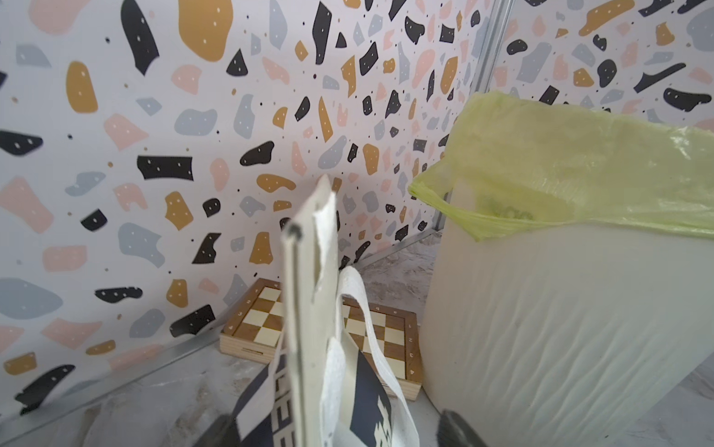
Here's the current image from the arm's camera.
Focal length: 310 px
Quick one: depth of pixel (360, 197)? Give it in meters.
0.590 m
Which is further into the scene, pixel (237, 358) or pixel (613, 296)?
pixel (237, 358)
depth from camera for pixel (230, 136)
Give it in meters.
0.343 m
